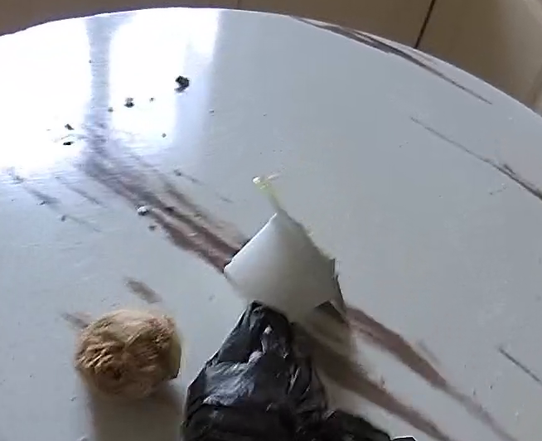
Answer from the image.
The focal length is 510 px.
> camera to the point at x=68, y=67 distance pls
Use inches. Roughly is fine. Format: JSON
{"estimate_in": 10}
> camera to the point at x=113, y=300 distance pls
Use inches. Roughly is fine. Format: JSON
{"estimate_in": 7}
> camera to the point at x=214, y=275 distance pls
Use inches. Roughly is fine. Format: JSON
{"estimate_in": 7}
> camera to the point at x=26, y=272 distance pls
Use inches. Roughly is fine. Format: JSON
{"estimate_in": 7}
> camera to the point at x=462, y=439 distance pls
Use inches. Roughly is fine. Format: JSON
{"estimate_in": 6}
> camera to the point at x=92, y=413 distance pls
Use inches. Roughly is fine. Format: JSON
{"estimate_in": 5}
